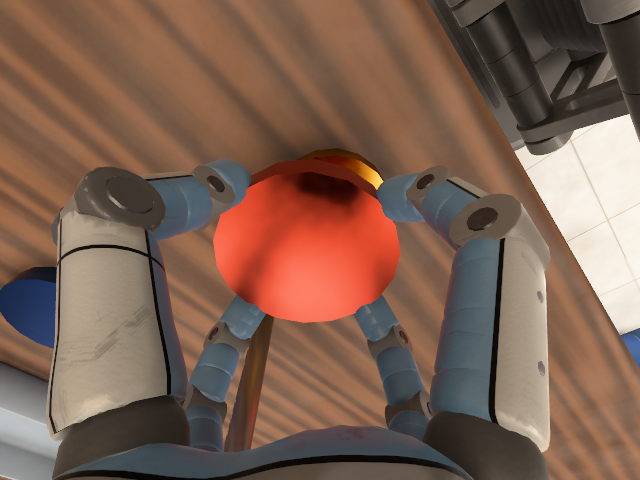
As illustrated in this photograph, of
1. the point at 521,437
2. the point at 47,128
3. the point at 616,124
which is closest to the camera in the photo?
the point at 521,437

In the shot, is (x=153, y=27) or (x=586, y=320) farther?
(x=586, y=320)

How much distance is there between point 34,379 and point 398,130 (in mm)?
334

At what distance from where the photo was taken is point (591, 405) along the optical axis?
0.271 metres

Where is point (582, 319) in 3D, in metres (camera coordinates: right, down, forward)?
(0.178, 0.054, 0.212)

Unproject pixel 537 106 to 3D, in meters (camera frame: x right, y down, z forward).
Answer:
(0.282, -0.173, 0.405)

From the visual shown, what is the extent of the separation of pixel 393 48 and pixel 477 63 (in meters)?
0.532

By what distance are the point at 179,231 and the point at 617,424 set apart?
41.3 centimetres

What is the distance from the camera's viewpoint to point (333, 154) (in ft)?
0.469

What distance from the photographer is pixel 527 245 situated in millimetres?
57

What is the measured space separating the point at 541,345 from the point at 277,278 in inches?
3.57

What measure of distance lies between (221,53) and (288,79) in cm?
2.9

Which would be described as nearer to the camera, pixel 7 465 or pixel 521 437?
pixel 521 437

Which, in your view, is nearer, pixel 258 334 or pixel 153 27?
pixel 153 27

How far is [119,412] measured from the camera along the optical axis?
40mm

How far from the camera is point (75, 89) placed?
137 mm

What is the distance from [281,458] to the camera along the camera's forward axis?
0.103 ft

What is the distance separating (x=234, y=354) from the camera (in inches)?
4.85

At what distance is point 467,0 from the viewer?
353mm

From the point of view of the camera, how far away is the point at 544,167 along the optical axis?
89.5 cm

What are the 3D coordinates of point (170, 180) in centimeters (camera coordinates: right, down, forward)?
(-3.5, -1.4, 7.3)

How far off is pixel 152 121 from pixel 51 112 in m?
0.046

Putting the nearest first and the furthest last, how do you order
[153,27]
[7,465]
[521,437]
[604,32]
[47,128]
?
1. [521,437]
2. [153,27]
3. [47,128]
4. [604,32]
5. [7,465]
